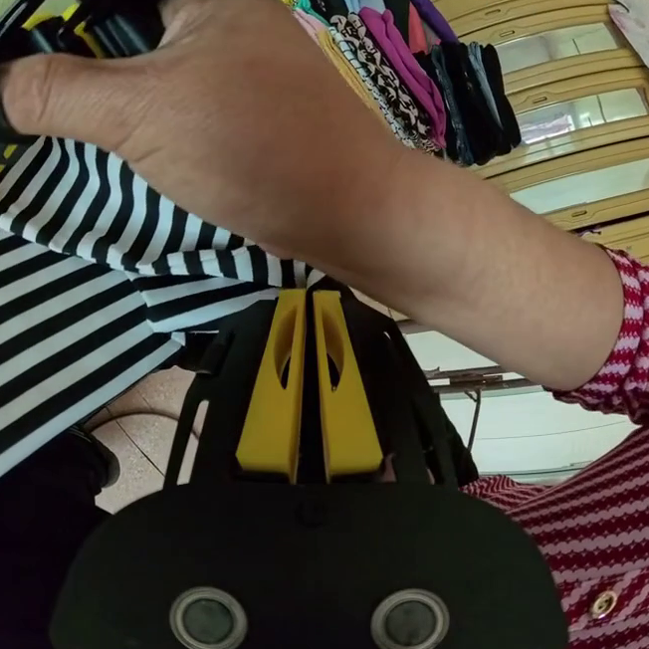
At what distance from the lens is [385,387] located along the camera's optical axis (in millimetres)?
82

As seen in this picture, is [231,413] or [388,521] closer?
[388,521]

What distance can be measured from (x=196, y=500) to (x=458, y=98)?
1234mm

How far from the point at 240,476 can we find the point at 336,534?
0.094ft

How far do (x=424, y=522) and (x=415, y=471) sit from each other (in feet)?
0.052

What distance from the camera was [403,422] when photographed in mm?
73

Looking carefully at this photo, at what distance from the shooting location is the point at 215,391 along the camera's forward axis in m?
0.077

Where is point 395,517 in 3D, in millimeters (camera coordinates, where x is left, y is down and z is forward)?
(-15, 40, 49)

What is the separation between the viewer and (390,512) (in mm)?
50

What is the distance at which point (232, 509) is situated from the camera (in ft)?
0.161

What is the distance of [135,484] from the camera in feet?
2.057

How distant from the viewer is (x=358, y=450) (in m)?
0.067

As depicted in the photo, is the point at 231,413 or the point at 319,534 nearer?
the point at 319,534

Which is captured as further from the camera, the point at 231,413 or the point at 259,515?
the point at 231,413

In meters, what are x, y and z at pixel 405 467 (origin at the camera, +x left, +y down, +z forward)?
(-0.020, 0.036, 0.064)

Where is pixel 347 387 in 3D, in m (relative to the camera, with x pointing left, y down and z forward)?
(-0.007, 0.019, 0.082)

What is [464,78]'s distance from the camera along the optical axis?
2.255ft

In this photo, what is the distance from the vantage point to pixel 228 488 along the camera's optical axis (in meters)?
0.053

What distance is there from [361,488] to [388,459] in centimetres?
1.4

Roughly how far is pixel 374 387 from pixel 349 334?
23 mm
